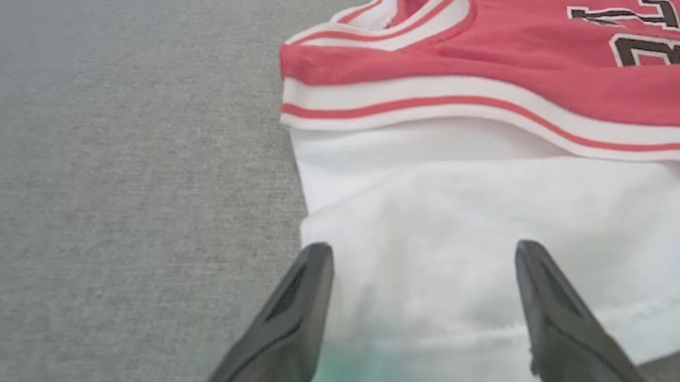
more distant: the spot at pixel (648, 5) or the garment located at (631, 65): The spot at pixel (648, 5).
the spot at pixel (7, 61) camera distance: 0.247 m.
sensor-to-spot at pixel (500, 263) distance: 0.122 m.
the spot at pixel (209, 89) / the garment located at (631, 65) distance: 0.171 m.
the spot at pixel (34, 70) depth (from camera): 0.237 m.
